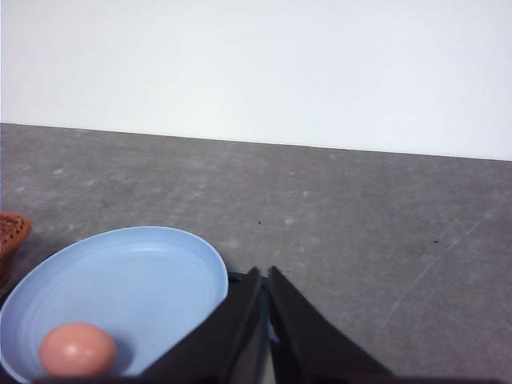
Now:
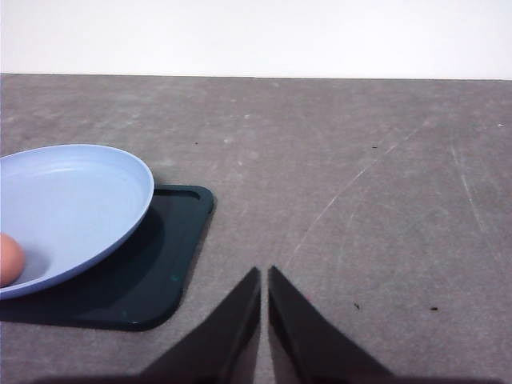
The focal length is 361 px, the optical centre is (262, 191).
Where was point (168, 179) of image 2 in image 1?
[235, 263]
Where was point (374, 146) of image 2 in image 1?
[436, 240]
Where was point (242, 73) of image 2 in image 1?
[299, 142]
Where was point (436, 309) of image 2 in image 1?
out of view
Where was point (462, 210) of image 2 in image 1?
out of view
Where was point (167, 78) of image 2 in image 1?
[229, 143]
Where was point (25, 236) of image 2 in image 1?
[111, 321]
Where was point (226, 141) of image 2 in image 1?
[287, 222]
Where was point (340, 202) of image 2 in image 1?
[404, 307]
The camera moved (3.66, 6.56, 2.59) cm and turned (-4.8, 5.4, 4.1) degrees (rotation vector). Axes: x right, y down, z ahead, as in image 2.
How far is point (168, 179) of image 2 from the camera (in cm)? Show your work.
Match in image 1: (235, 263)
Lens distortion: small
Without the rotation = (235, 263) rotated by (4.8, -5.4, -4.1) degrees = (205, 236)
Disparity in y = 236 - 179 = 57 px
Pixels from centre = 236 - 191 = 45 px
Depth = (focal length × move down - pixels from centre × move ahead) / disparity = (361 × 6.56 - 45 × 2.59) / 57 = (2368.16 - 116.55) / 57 = 2251.61 / 57 = 39.5 cm
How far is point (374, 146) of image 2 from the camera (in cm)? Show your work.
Match in image 1: (436, 240)
Lens distortion: small
Without the rotation = (436, 240) rotated by (4.8, -5.4, -4.1) degrees = (397, 197)
Disparity in y = 197 - 146 = 51 px
Pixels from centre = 197 - 191 = 6 px
Depth = (focal length × move down - pixels from centre × move ahead) / disparity = (361 × 6.56 - 6 × 2.59) / 51 = (2368.16 - 15.54) / 51 = 2352.62 / 51 = 46.1 cm
